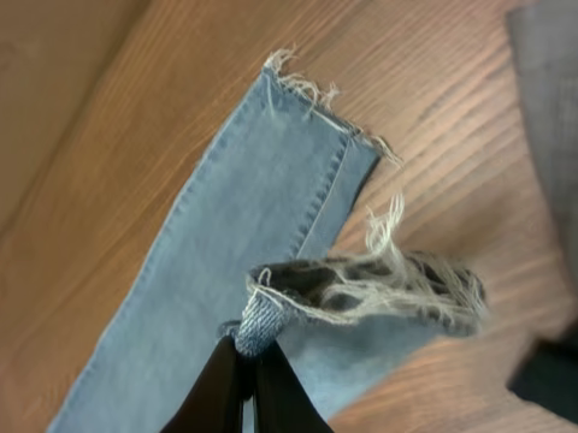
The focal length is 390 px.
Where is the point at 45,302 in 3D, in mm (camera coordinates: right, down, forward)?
(-360, 128, 540)

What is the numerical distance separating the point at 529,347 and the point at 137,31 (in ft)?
1.408

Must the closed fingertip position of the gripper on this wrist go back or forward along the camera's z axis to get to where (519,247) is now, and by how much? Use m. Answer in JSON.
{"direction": "forward", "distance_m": 0.163}

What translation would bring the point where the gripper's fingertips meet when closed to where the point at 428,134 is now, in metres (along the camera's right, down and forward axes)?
(0.103, -0.090, 0.178)

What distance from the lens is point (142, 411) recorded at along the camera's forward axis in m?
0.457

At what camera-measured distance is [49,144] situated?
0.471m

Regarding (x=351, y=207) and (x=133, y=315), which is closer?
(x=351, y=207)

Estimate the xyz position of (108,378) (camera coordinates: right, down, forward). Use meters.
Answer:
(-0.233, 0.210, 0.482)

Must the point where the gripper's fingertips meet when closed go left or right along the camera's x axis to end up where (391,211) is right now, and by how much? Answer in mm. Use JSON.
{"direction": "right", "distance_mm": 84}

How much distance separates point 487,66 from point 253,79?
17.3 cm

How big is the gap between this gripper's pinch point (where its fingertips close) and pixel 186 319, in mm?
331

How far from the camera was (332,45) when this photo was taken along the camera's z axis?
29.5 centimetres

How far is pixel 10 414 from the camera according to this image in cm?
64.6

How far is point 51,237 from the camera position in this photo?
51.0 centimetres

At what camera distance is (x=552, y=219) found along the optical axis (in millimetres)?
248

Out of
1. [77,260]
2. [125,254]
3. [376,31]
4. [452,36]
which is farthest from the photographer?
[77,260]

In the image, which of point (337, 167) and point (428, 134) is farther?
point (337, 167)

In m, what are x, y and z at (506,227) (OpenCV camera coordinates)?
(0.135, 0.007, 0.259)

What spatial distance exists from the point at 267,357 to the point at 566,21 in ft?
0.821

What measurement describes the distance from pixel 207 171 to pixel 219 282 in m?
0.107

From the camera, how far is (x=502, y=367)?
27.0cm

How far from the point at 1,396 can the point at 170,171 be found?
24.04 inches

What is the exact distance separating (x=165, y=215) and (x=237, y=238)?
95 mm

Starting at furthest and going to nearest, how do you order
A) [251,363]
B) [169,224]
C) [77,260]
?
[77,260], [169,224], [251,363]

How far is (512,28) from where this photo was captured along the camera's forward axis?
0.240 m

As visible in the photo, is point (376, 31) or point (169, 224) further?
point (169, 224)

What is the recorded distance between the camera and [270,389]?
66mm
